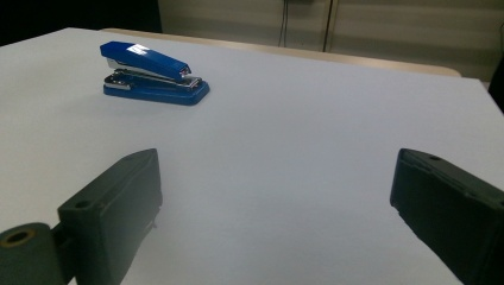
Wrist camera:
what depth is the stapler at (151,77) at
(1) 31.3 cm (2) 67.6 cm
1
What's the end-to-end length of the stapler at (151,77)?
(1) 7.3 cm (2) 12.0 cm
2
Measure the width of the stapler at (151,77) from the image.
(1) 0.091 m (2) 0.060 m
2
